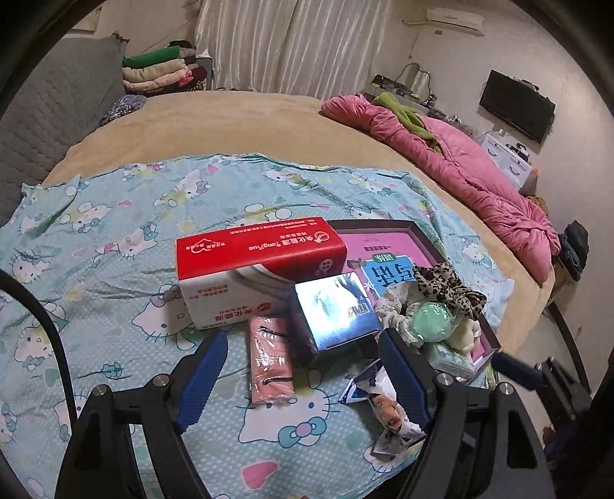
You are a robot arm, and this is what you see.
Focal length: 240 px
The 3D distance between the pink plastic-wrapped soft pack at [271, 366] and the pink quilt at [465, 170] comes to 0.99 metres.
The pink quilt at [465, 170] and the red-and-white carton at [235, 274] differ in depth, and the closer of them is the red-and-white carton.
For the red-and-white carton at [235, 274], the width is 0.10 metres.
